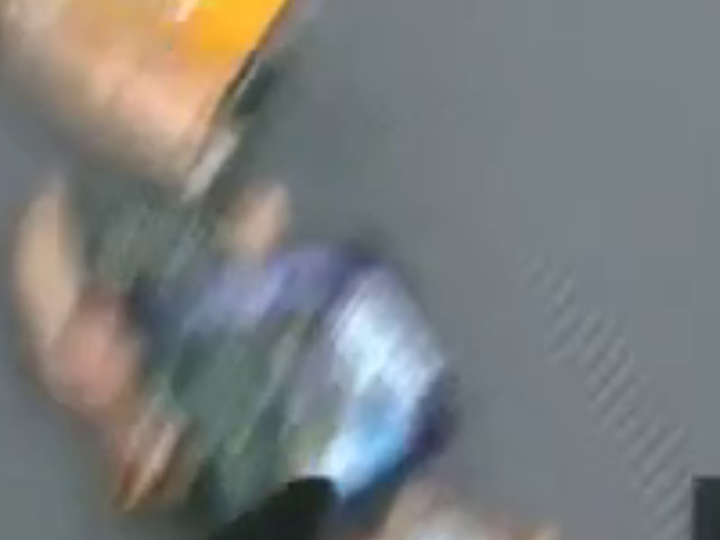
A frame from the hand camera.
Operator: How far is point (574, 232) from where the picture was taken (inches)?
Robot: 12.9 in
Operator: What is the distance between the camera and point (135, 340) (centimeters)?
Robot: 25.7 cm
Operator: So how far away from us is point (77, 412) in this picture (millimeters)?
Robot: 255 mm
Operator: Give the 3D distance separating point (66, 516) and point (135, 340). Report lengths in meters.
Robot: 0.040 m
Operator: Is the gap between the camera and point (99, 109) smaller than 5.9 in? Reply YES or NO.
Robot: NO
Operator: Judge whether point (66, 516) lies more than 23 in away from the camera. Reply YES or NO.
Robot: NO
